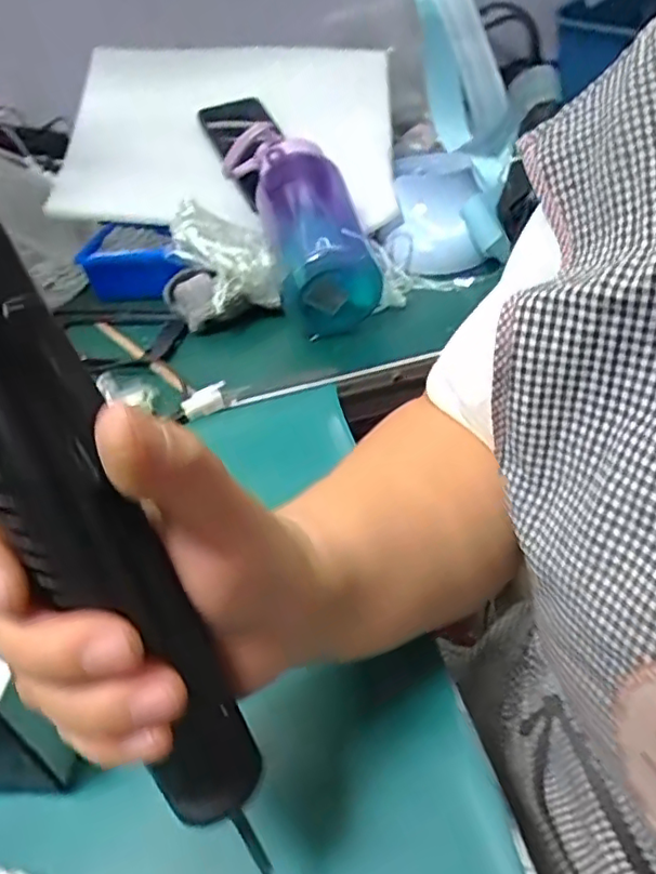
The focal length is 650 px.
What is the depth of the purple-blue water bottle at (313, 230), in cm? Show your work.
Edge pixels: (260, 122), (351, 330)
True size ≈ 20.1 cm
Size in the image = √((351 − 260)² + (330 − 122)²) = 227 px
Distance = focal length × true size / size in the image = 650 × 20.1 / 227 = 57.6 cm
